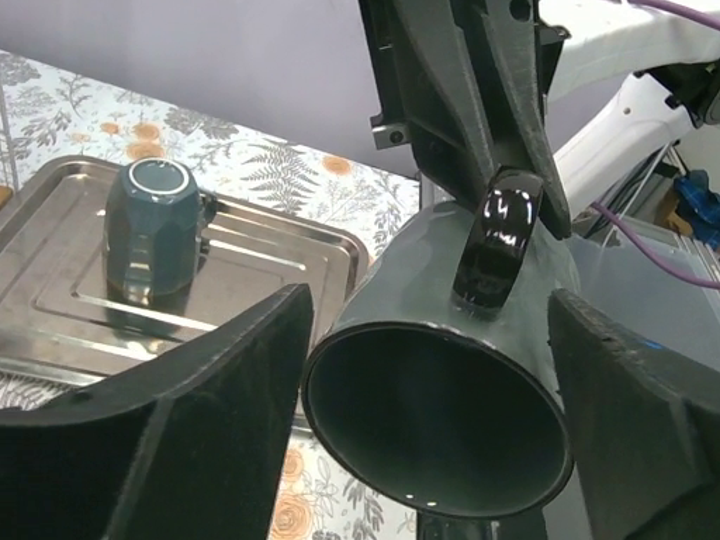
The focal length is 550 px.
Compared with the handle at pixel x=498, y=239, does the teal mug at pixel x=152, y=232 need the focus ring turned more toward minimum focus?
Answer:
No.
Which side of the handle at pixel x=498, y=239 is the inner side, facing the teal mug at pixel x=152, y=232, in the image, left or right?
Answer:
Left.
With fake shallow focus locked on the nearest part of the scene, which of the teal mug at pixel x=152, y=232 or the handle at pixel x=498, y=239 would look crisper?
Answer:
The handle.
If the arm reached for the image centre instead of the handle at pixel x=498, y=239, which way would it be off from the handle at pixel x=498, y=239, left or right?
Answer:
Left.
